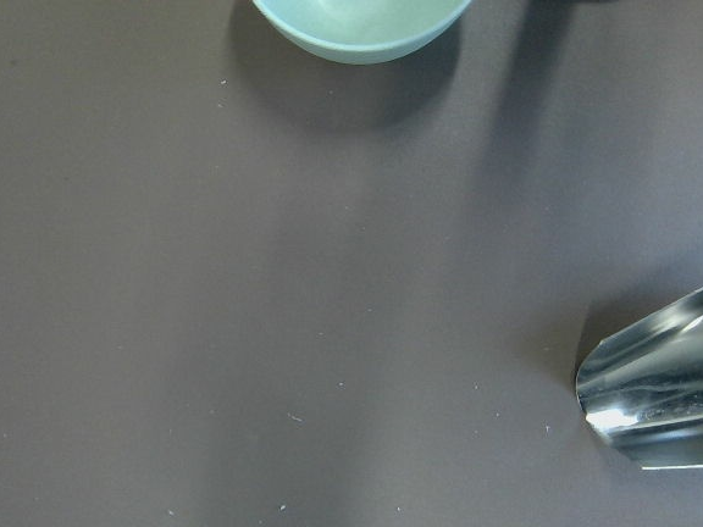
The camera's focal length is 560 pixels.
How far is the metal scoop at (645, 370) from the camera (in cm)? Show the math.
Real span ~ 8.1 cm
Edge pixels: (645, 316), (645, 469)
Span in pixels = 469 - 316 = 153 px
Depth = focal length * real span / span in pixels = 560 * 8.1 / 153 = 29.6 cm
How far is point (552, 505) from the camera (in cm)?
30.8
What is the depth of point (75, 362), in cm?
33.2
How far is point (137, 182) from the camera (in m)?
0.334
